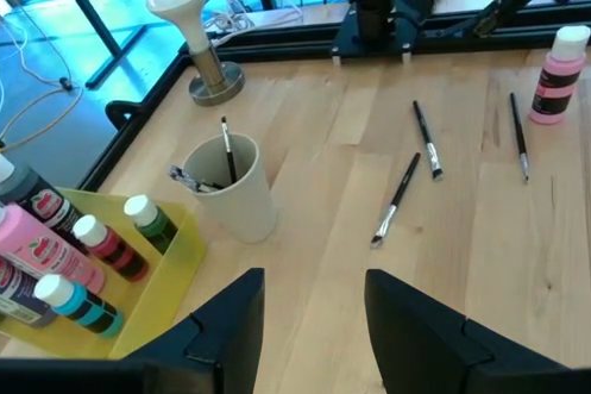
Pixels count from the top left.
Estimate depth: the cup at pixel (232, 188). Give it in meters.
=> 0.357 m
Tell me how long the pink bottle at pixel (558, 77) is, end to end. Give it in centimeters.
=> 10.1 cm
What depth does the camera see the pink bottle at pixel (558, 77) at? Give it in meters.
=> 0.385 m
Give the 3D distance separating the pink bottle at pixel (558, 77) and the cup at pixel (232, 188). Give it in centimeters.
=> 34.6 cm
